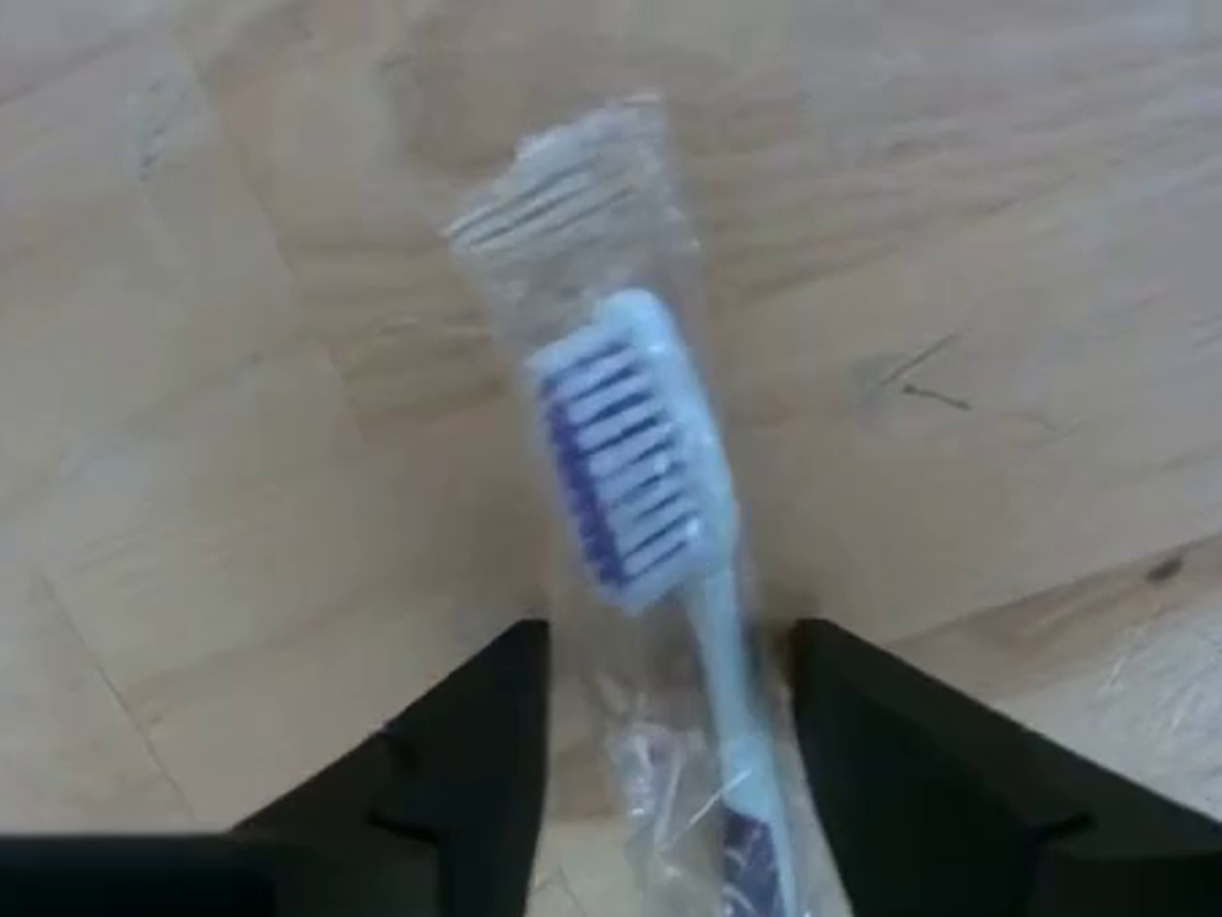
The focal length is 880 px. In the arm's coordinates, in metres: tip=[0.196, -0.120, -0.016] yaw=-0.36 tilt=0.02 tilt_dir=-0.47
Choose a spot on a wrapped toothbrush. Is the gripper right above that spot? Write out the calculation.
Wrapped toothbrush: at (647, 515)
Going straight down, the gripper lands at: (666, 648)
Offset right in the picture ≈ -0.004 m
Offset up in the picture ≈ 0.023 m
Picture right, in the arm's axes = (cos(yaw), sin(yaw)) = (cos(-0.36), sin(-0.36)) = (0.936, -0.352)
Picture up, in the arm's axes = (-sin(yaw), cos(yaw)) = (0.352, 0.936)
Move = offset right × picture right + offset up × picture up = -0.004 × (0.936, -0.352) + 0.023 × (0.352, 0.936) = (0.004, 0.023) m
New position = tip + move = (0.196, -0.120) + (0.004, 0.023) = (0.200, -0.097) m
Length of the move = √(0.004² + 0.023²) = 0.023 m
Lined up (within 0.02 m)? 0.023 ≥ 0.02, so no
